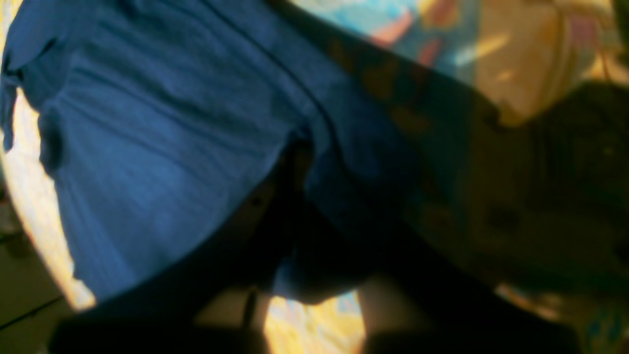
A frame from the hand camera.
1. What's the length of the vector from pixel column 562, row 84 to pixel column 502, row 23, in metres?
About 0.024 metres, straight-line.
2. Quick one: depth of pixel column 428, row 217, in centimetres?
It's about 10.3 centimetres away.
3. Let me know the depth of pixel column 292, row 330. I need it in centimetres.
17.8 centimetres.
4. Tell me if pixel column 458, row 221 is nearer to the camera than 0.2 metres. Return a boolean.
True
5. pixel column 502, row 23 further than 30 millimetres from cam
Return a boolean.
True
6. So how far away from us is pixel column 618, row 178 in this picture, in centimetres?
Close to 7.4 centimetres.
